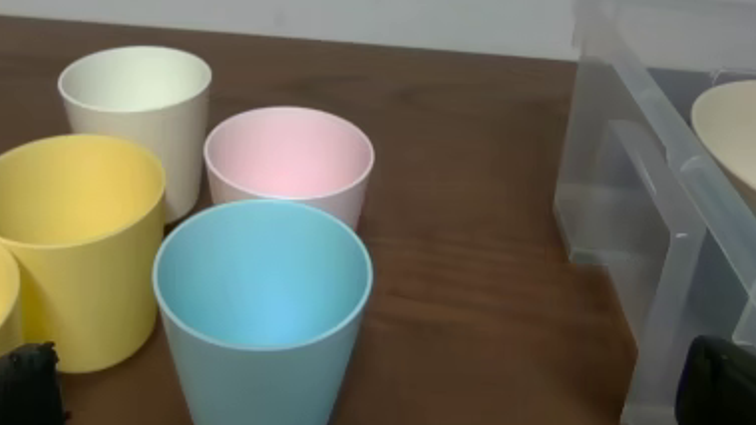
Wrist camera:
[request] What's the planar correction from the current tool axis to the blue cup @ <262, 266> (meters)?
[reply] left 0.040 metres, then down 0.093 metres
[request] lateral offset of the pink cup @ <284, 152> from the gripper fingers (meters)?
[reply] left 0.038 metres
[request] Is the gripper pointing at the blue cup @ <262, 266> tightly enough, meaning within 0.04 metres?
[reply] no
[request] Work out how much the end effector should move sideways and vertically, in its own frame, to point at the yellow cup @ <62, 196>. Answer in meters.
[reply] left 0.135 metres, then down 0.079 metres
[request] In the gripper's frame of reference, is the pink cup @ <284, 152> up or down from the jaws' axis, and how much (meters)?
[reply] down 0.078 metres
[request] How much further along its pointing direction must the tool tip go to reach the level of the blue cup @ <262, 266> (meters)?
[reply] ~0.152 metres
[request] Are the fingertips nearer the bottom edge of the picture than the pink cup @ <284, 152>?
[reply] yes
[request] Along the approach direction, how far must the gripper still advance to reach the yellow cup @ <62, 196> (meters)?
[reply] ~0.184 metres
